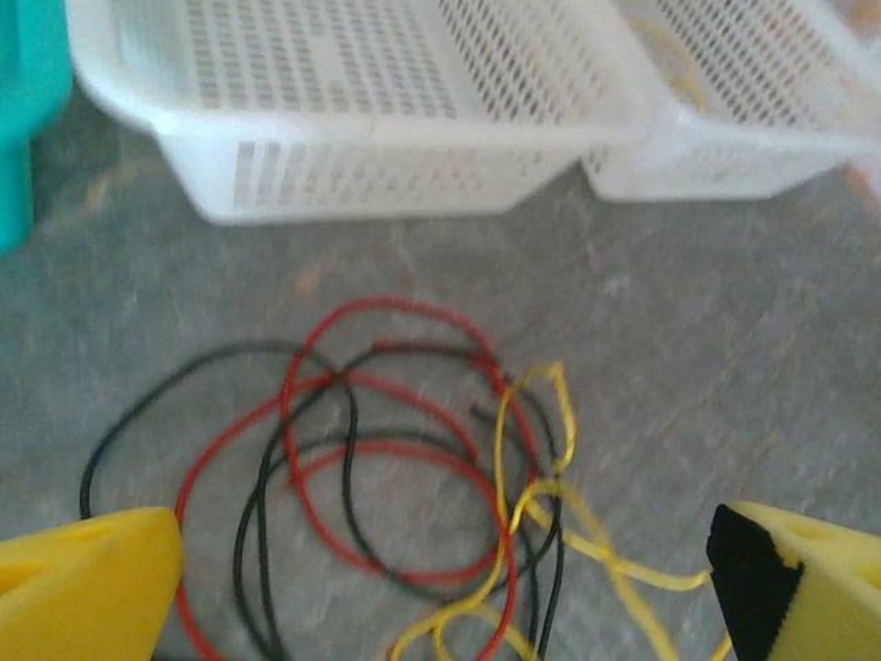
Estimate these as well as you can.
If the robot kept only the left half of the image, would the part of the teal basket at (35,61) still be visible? yes
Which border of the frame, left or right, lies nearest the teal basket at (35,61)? left
